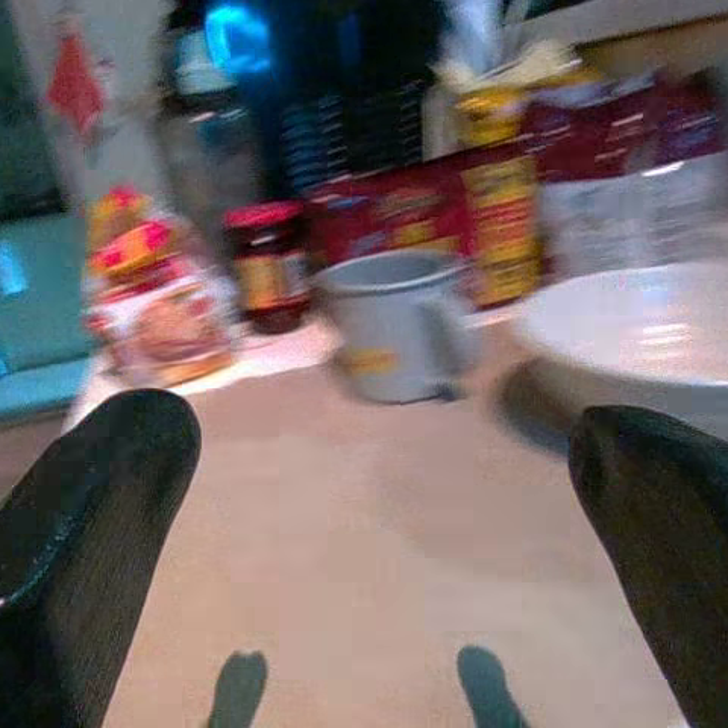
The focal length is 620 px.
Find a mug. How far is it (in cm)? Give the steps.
Pixel: (396, 304)
Endpoints: (341, 338), (470, 313)
Size in the image = sqrt((470 - 341)^2 + (338 - 313)^2) = 131 px
Real size: about 7.6 cm
Distance from the camera = focal length * real size / size in the image = 620 * 7.6 / 131 = 36.0 cm
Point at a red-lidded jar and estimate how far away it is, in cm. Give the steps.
Pixel: (264, 231)
Endpoints: (236, 271), (306, 265)
Size in the image = sqrt((306 - 236)^2 + (271 - 265)^2) = 70 px
Real size: about 5.9 cm
Distance from the camera = focal length * real size / size in the image = 620 * 5.9 / 70 = 52.3 cm
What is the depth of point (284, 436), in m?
0.364
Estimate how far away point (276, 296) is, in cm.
51.7
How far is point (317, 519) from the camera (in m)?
0.289
